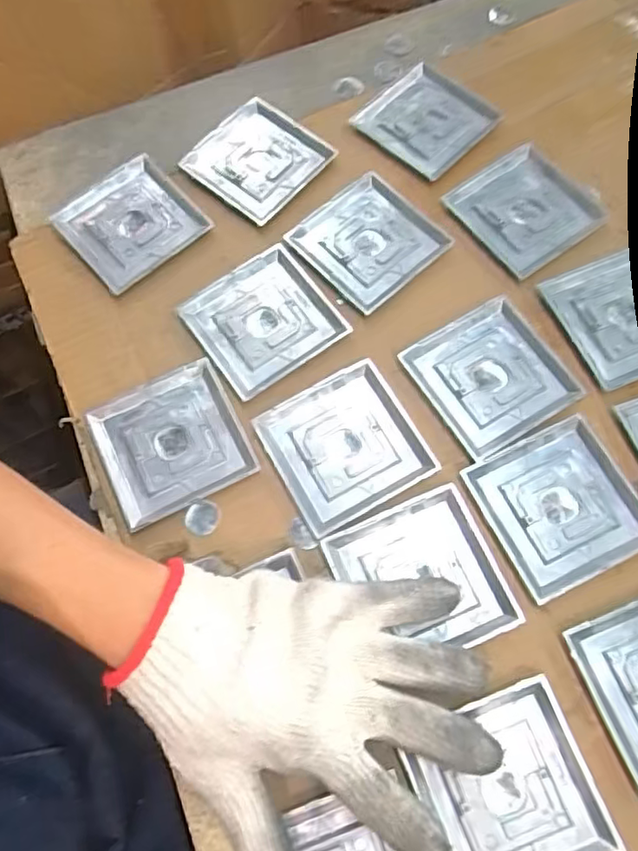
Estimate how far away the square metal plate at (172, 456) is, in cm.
40.0
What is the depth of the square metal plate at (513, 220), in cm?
45.0
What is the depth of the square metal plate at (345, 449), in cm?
39.1
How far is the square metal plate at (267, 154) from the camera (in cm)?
47.5
